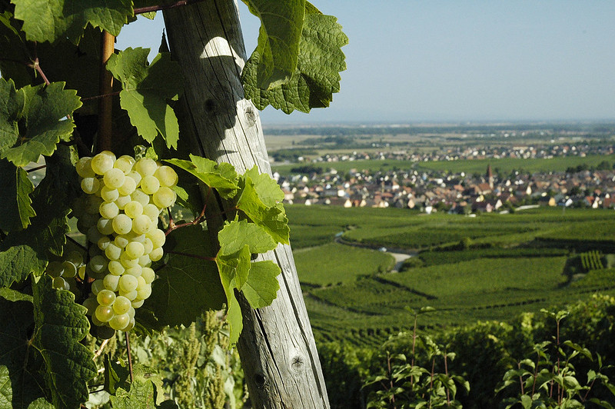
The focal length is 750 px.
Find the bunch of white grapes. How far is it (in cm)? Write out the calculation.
Pixel: (122, 232)
Opposite edges: (114, 329), (127, 157)
Apparent size = sqrt((127 - 114)^2 + (329 - 157)^2) = 172 px
True size ≈ 13.9 cm
Distance = focal length * true size / apparent size = 750 * 13.9 / 172 = 60.6 cm
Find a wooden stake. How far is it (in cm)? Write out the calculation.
Pixel: (108, 98)
Opposite edges: (104, 150), (106, 31)
Apparent size = sqrt((106 - 104)^2 + (150 - 31)^2) = 119 px
True size ≈ 10.1 cm
Distance = focal length * true size / apparent size = 750 * 10.1 / 119 = 63.7 cm
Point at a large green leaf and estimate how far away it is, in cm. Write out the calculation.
Pixel: (307, 71)
Opposite edges: (260, 109), (343, 32)
Apparent size = sqrt((343 - 260)^2 + (109 - 32)^2) = 113 px
True size ≈ 10.0 cm
Distance = focal length * true size / apparent size = 750 * 10.0 / 113 = 66.4 cm
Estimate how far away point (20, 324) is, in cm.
58.3
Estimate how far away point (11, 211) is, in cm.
56.6
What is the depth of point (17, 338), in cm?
58.1
